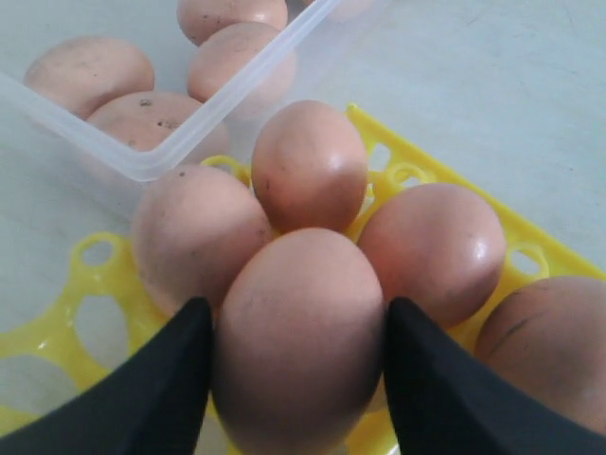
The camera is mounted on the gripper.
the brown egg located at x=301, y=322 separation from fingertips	0.028 m
